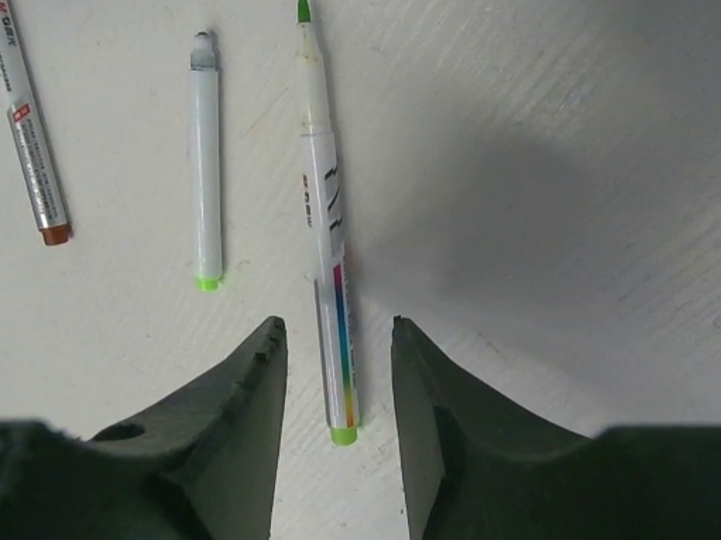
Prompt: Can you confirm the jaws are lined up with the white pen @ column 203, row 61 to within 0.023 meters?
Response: nope

